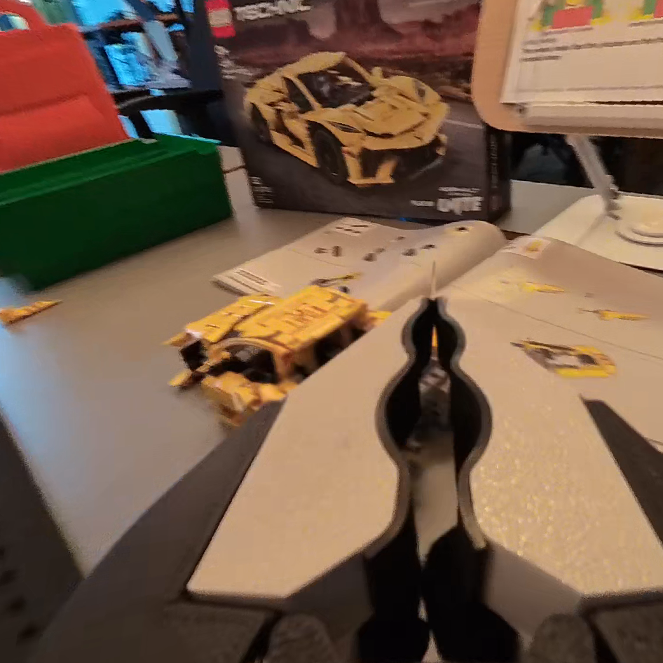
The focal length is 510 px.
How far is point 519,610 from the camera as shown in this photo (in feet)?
0.211

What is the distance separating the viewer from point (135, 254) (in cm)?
74.4

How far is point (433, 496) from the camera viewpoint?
273 millimetres

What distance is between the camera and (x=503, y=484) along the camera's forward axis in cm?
7.3

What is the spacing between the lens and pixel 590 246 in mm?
467

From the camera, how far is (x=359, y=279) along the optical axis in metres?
0.485

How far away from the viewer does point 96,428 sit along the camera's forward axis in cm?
41.8
